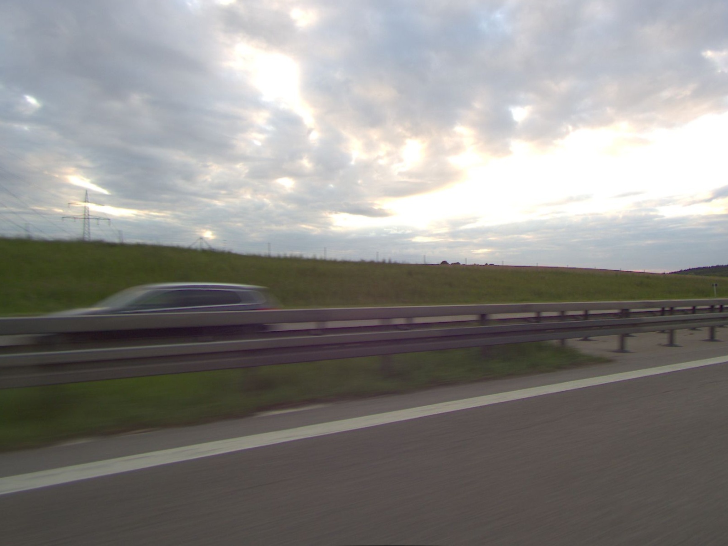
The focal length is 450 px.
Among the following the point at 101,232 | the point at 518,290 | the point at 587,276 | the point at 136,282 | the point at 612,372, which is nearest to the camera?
the point at 612,372

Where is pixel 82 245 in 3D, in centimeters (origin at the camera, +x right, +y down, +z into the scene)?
(-1696, -160, 2835)

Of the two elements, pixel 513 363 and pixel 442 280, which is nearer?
pixel 513 363

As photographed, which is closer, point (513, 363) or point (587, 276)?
point (513, 363)

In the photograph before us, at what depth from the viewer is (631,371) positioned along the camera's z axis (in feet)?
23.4

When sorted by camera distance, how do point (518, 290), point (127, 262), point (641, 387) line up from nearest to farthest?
point (641, 387) < point (127, 262) < point (518, 290)

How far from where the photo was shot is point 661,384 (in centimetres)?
629

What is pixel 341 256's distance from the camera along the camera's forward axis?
126 feet

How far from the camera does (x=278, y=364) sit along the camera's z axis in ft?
18.2

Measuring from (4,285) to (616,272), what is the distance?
194 ft

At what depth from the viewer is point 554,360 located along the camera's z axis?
7.76 meters

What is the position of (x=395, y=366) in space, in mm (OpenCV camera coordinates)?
(482, 1350, 6710)

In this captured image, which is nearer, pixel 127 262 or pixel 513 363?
pixel 513 363

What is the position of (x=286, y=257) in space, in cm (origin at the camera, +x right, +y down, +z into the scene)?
(-594, -117, 3526)

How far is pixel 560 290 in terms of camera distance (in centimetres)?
3669

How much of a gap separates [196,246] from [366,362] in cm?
2851

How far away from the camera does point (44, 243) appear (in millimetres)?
28129

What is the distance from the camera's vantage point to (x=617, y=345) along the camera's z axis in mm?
10826

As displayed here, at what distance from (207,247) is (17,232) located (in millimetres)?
10556

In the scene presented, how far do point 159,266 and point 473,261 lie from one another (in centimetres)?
2896

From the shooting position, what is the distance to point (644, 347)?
10.2m

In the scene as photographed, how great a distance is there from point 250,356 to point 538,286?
3629 cm

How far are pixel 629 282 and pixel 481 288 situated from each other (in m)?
24.7
